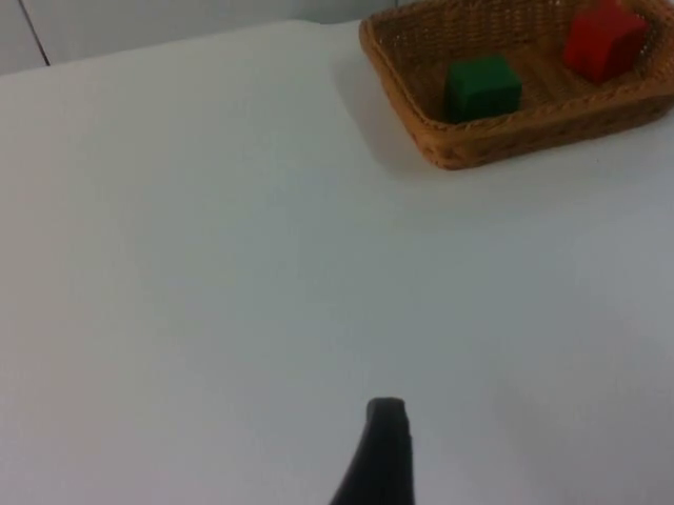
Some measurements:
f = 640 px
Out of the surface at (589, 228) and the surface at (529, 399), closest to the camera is the surface at (529, 399).
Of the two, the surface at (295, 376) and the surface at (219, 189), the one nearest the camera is the surface at (295, 376).
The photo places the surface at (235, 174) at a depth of 22.7 in.
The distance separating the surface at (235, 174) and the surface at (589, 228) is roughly 12.0 in.
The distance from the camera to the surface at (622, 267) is 19.7 in.
